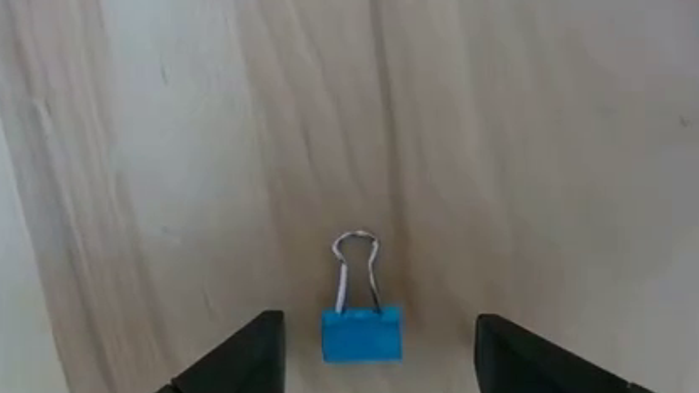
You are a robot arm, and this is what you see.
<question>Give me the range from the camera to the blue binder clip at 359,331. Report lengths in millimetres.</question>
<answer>Around 96mm.</answer>
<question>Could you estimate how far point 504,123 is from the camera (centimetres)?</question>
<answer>Around 9.4cm.</answer>
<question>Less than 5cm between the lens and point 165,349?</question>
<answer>No.</answer>
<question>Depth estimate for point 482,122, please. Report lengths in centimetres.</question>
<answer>Around 9.4cm.</answer>
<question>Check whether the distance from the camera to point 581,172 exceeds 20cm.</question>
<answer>No.</answer>
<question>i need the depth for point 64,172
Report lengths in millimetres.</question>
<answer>Around 88mm.</answer>
